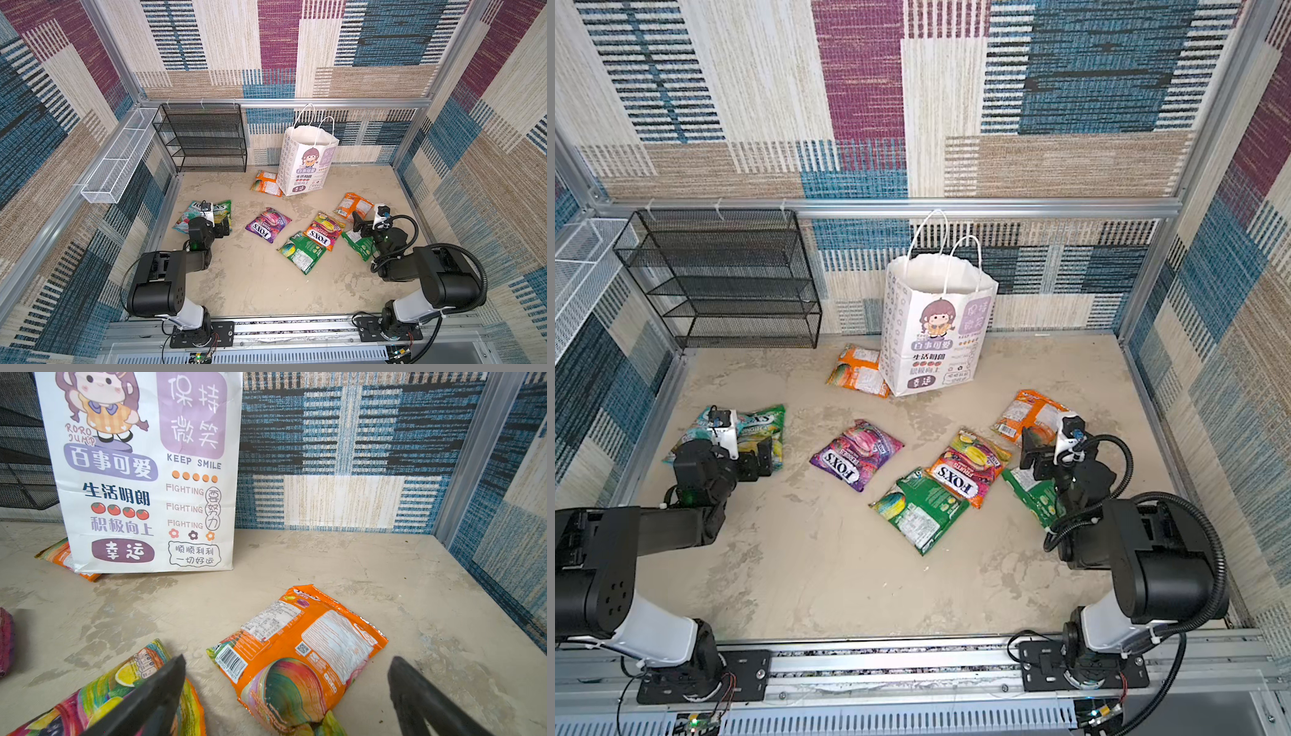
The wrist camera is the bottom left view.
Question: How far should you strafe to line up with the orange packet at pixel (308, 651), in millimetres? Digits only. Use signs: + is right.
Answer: +22

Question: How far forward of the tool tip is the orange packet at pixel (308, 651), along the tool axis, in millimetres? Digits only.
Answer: 74

